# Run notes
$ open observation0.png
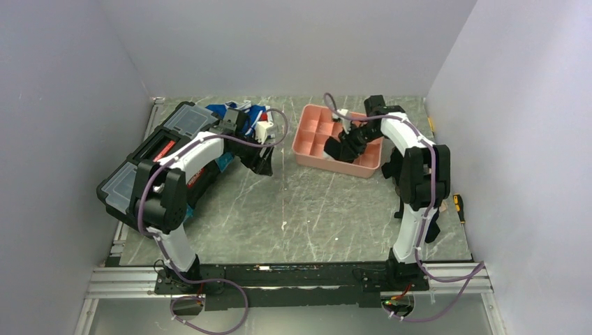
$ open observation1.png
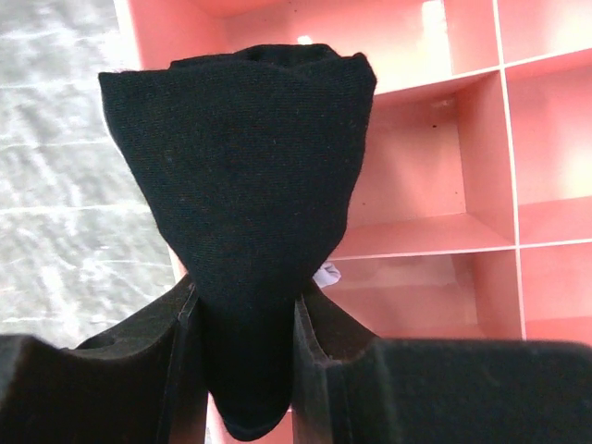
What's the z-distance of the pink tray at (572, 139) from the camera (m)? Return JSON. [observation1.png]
{"result_m": 0.191}
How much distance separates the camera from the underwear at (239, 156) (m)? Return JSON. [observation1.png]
{"result_m": 0.093}
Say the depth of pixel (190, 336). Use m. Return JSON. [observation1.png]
{"result_m": 0.085}
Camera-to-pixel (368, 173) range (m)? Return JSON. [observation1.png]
{"result_m": 0.208}
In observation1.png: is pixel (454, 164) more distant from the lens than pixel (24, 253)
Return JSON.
{"result": false}
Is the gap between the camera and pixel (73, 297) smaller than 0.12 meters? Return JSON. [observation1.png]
{"result": false}
